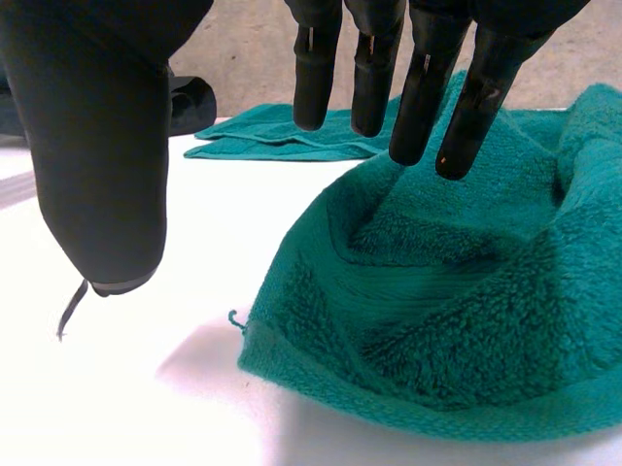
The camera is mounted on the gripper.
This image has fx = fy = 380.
The surface at (214, 111) — depth (meters)?
The image puts the surface at (214, 111) at a depth of 0.568 m.
I want to know how far the surface at (276, 67) is from the camera. Measure in meters.
The z-distance from the camera to the surface at (276, 67) is 0.643 m.
Guess how far the surface at (17, 239) is from the lens. Measure in meters.
The camera sees the surface at (17, 239) at a depth of 0.248 m.
Check whether the distance from the camera to the surface at (559, 37) is below 0.33 m.
no
What is the true 3D distance from the surface at (230, 183) to the surface at (214, 111) (meters)?
A string stretched from the surface at (230, 183) to the surface at (214, 111) would measure 0.307 m.
Guess how far the surface at (230, 183) is from the lens. Measure in meters.
Looking through the camera, the surface at (230, 183) is about 0.305 m away.
At what distance from the camera does the surface at (206, 88) appear (meters)?
The camera sees the surface at (206, 88) at a depth of 0.574 m.
